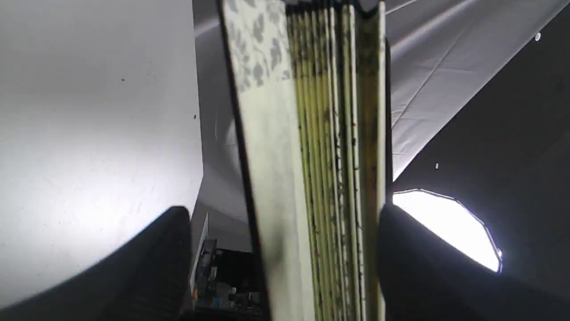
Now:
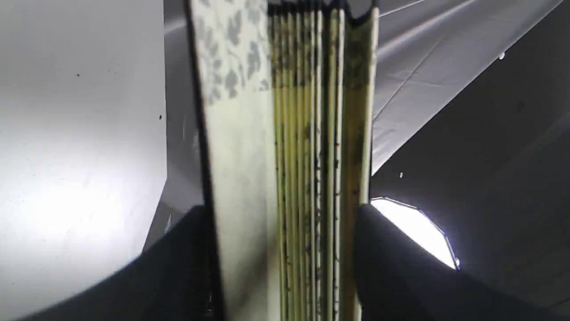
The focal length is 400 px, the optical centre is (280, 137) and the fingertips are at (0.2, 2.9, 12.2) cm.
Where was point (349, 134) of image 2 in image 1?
[366, 117]
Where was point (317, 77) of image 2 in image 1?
[333, 66]
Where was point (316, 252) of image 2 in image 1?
[341, 221]
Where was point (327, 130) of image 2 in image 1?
[344, 113]
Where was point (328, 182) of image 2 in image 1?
[347, 158]
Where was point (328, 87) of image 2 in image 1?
[343, 74]
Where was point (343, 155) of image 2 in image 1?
[360, 135]
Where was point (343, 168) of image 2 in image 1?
[360, 146]
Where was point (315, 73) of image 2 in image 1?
[331, 63]
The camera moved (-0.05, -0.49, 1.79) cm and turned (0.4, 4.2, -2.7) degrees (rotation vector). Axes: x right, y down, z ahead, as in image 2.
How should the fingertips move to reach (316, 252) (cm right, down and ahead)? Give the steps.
In image 1: (341, 221)
Lens distortion: small
Without the rotation = (341, 221) rotated by (-0.4, -4.2, 2.7) degrees = (307, 225)
Disparity in y = 225 - 252 = -27 px
Pixels from centre = 225 - 137 = 88 px
Depth = (focal length * move down - pixels from centre * move ahead) / disparity = (400 * (-0.49) - 88 * 1.79) / (-27) = (-196 - 157.52) / (-27) = -353.52 / (-27) = 13.1 cm
Right of the camera = (x - centre x) * depth / focal length = (316 - 280) * 13.1 / 400 = 1.2 cm
Down from the camera = (y - centre y) * depth / focal length = (252 - 137) * 13.1 / 400 = 3.8 cm
Offset = (right, down, depth) - fingertips = (1.2, 3.8, 13.1) - (0.2, 2.9, 12.2) = (1.0, 0.9, 0.9) cm
Is that point where the fingertips would close? maybe
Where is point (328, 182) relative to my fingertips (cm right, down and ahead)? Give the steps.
In image 1: (347, 158)
Lens distortion: small
Without the rotation = (347, 158) rotated by (-0.4, -4.2, 2.7) degrees = (316, 163)
Disparity in y = 163 - 182 = -19 px
Pixels from centre = 163 - 137 = 26 px
Depth = (focal length * move down - pixels from centre * move ahead) / disparity = (400 * (-0.49) - 26 * 1.79) / (-19) = (-196 - 46.54) / (-19) = -242.54 / (-19) = 12.8 cm
Right of the camera = (x - centre x) * depth / focal length = (328 - 280) * 12.8 / 400 = 1.5 cm
Down from the camera = (y - centre y) * depth / focal length = (182 - 137) * 12.8 / 400 = 1.4 cm
Offset = (right, down, depth) - fingertips = (1.5, 1.4, 12.8) - (0.2, 2.9, 12.2) = (1.3, -1.5, 0.6) cm
Is that point where the fingertips would close? maybe
